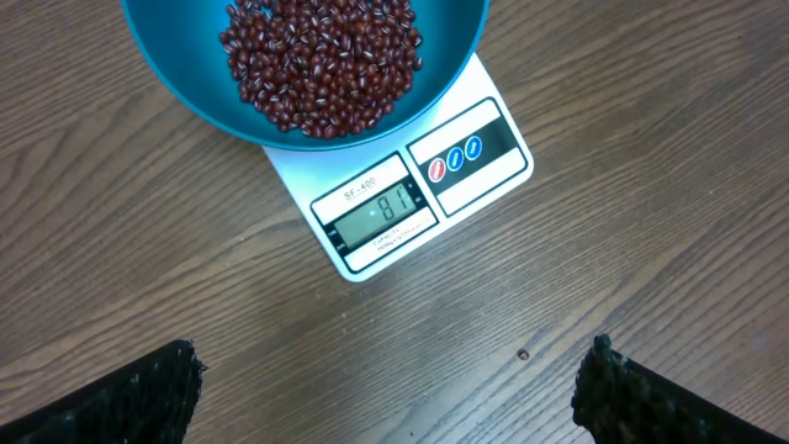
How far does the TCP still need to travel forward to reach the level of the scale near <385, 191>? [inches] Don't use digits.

seven inches

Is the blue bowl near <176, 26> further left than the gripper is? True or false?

true

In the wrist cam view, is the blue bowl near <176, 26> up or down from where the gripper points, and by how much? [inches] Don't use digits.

three inches up

